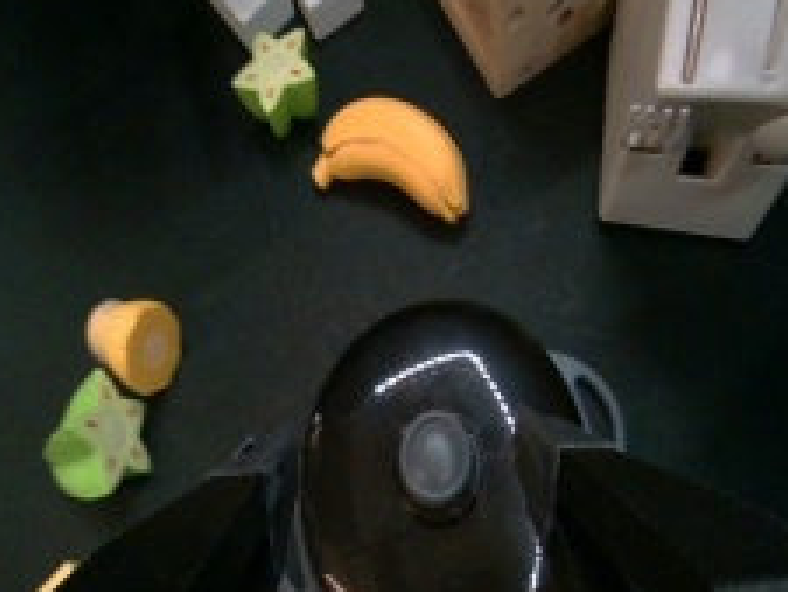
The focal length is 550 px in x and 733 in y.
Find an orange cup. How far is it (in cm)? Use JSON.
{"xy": [134, 345], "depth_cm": 28.6}
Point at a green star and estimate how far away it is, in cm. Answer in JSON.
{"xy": [274, 78], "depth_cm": 31.7}
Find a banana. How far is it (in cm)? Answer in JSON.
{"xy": [397, 159], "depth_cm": 29.3}
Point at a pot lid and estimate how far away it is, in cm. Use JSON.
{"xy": [439, 478], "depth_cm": 18.8}
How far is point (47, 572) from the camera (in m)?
0.285
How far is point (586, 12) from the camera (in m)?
0.301
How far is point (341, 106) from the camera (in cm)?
34.0
